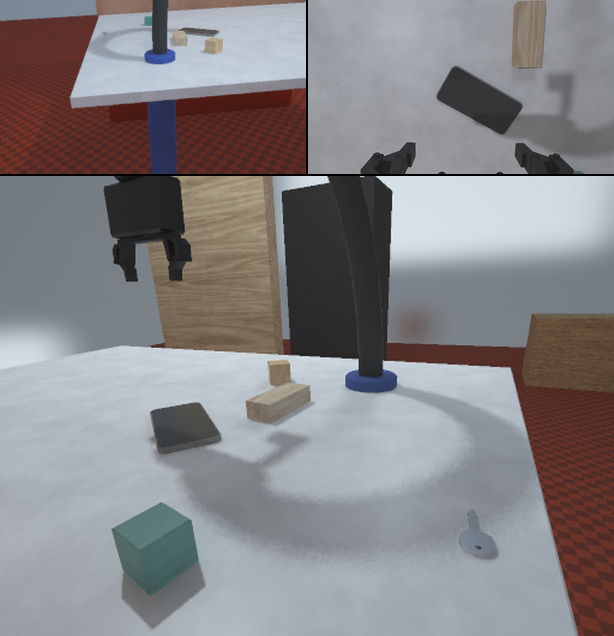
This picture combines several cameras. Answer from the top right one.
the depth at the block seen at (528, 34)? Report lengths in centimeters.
around 28.8 cm
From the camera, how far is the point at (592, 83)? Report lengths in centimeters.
around 33.2 cm
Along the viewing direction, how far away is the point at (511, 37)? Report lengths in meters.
around 0.315 m
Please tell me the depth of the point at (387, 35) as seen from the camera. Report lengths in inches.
around 12.4 in
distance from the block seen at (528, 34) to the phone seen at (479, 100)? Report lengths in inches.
around 5.5 in
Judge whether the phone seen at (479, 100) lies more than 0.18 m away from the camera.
yes
